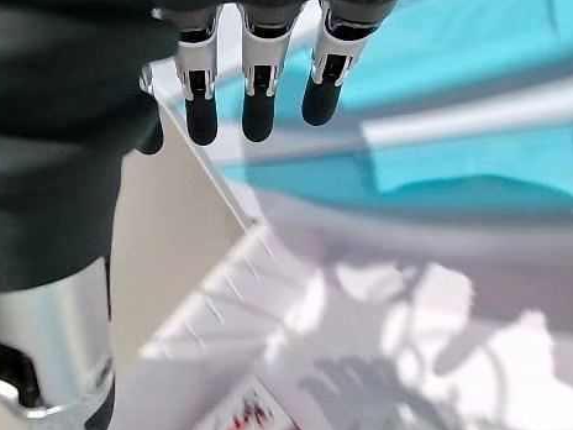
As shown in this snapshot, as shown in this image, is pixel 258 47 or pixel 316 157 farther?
pixel 316 157

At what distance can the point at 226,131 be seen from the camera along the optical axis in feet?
1.184

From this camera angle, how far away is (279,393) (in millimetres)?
338

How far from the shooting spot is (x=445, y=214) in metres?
0.252

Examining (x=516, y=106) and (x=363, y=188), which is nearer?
(x=516, y=106)

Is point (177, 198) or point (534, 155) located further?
point (177, 198)

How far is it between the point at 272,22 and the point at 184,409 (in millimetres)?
346

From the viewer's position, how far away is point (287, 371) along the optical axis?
354 millimetres

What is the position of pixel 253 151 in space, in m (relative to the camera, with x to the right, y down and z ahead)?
(-0.031, -0.058, 0.350)

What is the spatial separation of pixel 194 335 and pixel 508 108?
0.298 metres

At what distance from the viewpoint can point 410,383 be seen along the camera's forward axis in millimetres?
305

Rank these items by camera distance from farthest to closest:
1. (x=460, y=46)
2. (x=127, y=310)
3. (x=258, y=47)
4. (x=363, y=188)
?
(x=127, y=310)
(x=363, y=188)
(x=460, y=46)
(x=258, y=47)

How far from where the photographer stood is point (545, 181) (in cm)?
20.2

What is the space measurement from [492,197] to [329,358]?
0.202m

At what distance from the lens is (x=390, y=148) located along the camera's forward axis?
0.247 meters

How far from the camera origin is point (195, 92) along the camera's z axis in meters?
0.125

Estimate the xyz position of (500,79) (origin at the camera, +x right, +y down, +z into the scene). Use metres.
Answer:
(0.094, -0.060, 0.184)

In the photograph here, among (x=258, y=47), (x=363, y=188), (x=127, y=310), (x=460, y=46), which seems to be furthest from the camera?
(x=127, y=310)

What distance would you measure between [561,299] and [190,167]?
506 mm

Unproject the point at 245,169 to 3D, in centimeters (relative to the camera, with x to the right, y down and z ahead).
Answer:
(-4.3, -4.6, 38.3)

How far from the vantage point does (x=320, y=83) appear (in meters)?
0.121

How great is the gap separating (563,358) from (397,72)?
0.222 meters

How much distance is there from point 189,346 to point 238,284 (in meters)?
0.076
